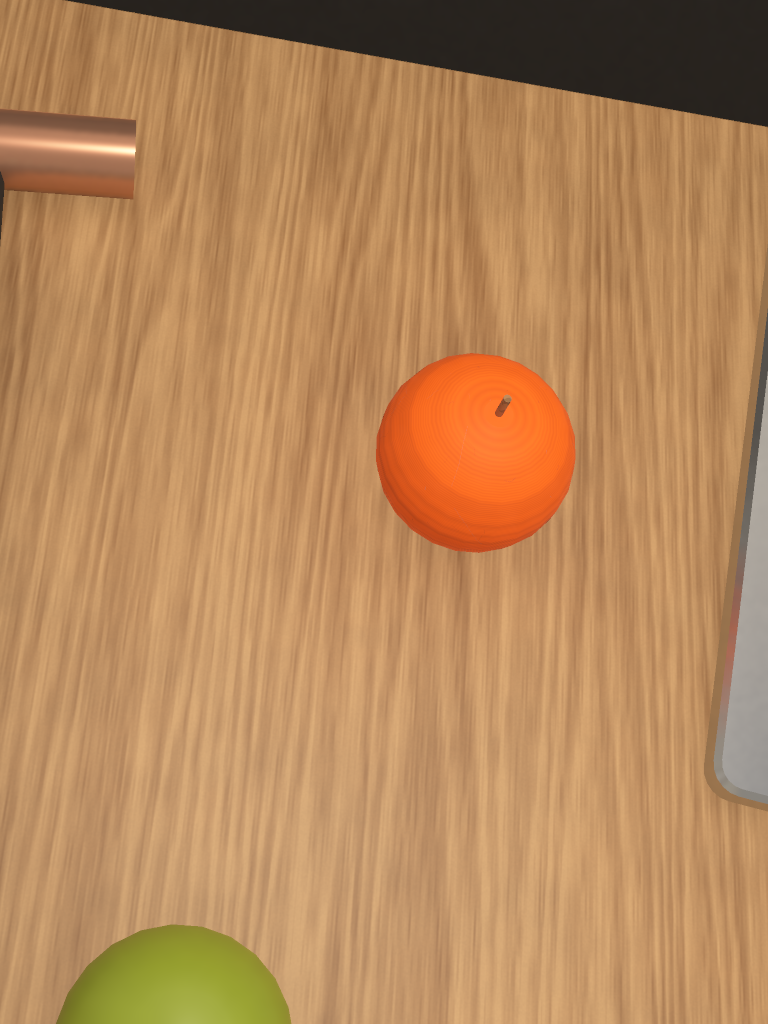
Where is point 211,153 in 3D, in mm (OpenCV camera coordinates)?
(-62, -129, 518)

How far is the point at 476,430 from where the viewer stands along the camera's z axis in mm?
430

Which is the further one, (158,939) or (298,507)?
(298,507)

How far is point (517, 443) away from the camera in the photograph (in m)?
0.432

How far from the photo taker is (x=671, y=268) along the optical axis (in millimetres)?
536

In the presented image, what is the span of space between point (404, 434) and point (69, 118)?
0.161 metres

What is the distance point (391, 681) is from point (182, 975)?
0.126 m

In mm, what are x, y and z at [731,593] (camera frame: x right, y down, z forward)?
(116, 27, 482)

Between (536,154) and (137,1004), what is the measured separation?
33.9cm

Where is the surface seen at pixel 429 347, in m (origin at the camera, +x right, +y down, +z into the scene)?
(0.016, -0.058, 0.505)

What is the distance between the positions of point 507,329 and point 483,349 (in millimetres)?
13

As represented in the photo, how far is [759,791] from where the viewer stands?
17.84 inches

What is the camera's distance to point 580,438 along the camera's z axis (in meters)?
0.502

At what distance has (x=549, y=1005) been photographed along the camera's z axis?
0.429m

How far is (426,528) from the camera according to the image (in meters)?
0.447

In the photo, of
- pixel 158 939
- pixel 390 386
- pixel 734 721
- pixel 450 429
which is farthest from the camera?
pixel 390 386

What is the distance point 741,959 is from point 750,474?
160 mm

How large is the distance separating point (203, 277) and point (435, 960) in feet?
0.782

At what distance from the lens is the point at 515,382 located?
17.33 inches

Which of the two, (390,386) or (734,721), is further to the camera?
(390,386)

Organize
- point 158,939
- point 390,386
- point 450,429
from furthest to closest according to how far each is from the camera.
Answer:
point 390,386 → point 450,429 → point 158,939

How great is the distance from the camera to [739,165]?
56.0 centimetres

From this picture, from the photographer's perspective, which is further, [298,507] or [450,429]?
[298,507]
